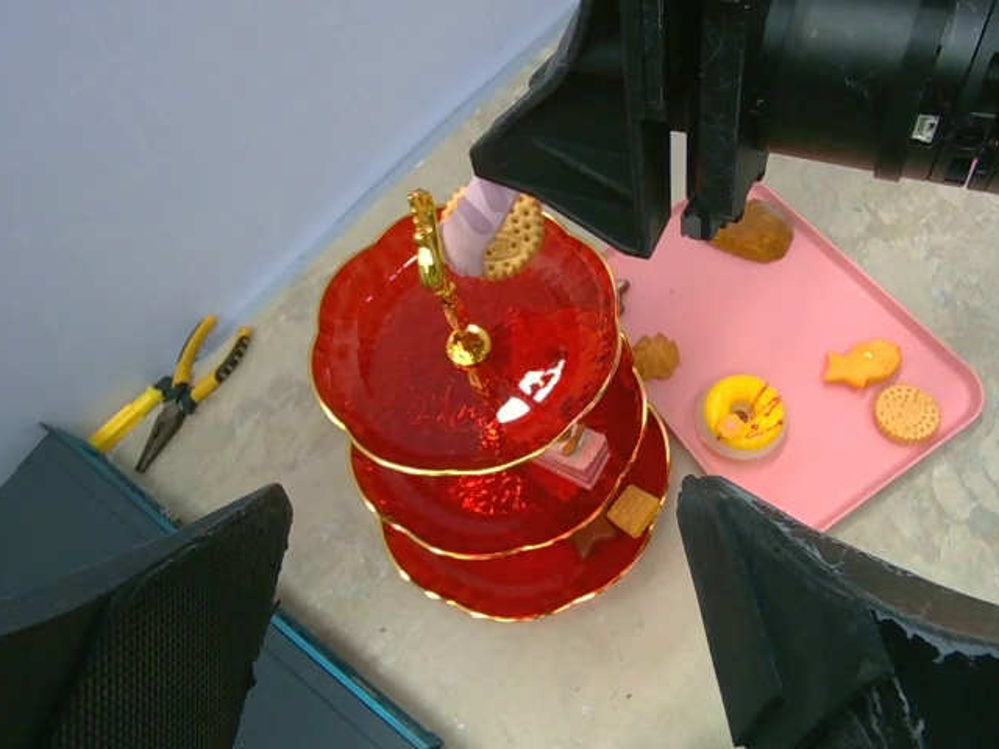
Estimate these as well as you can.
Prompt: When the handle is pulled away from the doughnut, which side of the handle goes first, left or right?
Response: left

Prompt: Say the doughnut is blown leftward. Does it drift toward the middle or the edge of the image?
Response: the middle

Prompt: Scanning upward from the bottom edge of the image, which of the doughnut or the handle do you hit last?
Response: the handle

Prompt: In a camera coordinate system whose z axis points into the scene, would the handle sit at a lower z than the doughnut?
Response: yes

